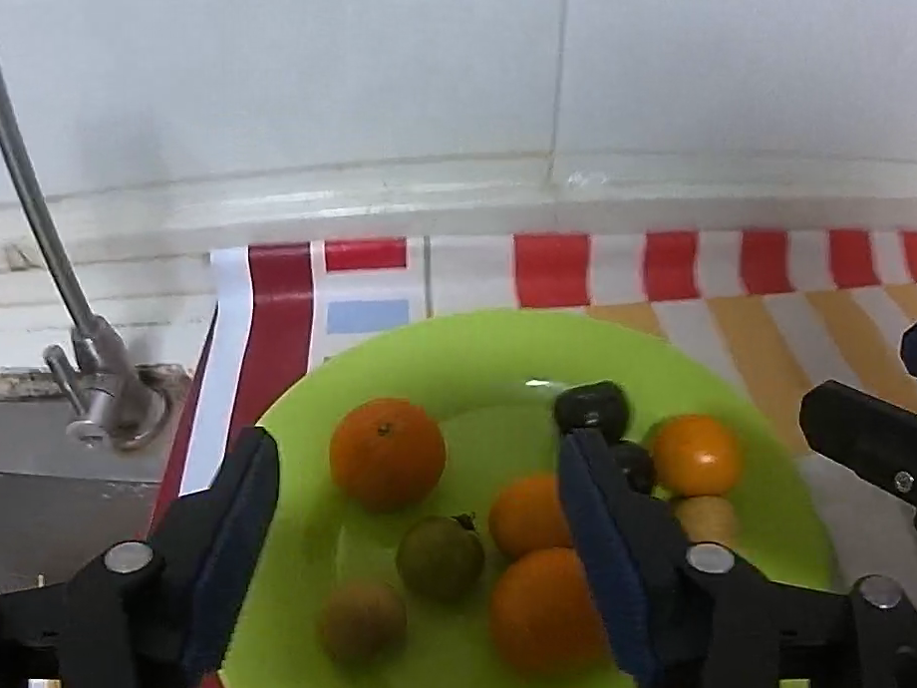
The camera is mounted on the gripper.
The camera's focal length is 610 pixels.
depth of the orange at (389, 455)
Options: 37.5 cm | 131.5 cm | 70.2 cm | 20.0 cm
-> 20.0 cm
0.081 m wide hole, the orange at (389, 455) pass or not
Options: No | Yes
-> Yes
